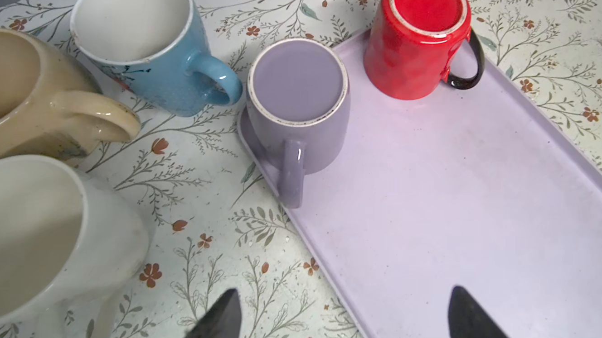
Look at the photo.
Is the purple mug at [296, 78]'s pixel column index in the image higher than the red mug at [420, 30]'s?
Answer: no
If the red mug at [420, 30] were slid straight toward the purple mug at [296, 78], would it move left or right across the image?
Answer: left
